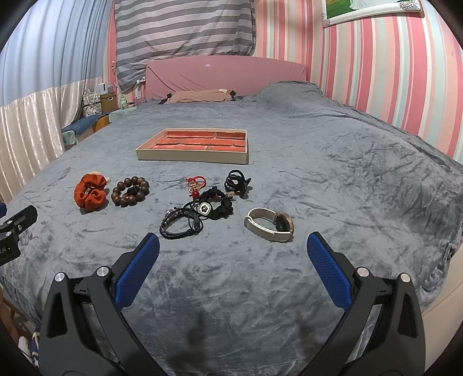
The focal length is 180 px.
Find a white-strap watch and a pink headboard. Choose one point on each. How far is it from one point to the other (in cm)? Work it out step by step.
White-strap watch: pixel (282, 221), depth ≈ 28.2 cm
Pink headboard: pixel (246, 75), depth ≈ 179.7 cm
Offset in the image plane ≈ 132.9 cm
Depth offset = 179.7 - 28.2 = 151.5 cm
Straight-line distance = √(offset in the image plane² + depth offset²) = √(132.9² + 151.5²) = 201.5 cm
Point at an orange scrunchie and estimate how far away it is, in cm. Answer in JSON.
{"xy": [90, 200], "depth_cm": 28.1}
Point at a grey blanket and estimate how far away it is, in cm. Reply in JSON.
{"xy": [227, 300], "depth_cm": 17.9}
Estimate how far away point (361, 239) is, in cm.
25.2
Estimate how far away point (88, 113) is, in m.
1.543
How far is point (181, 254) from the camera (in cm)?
23.0
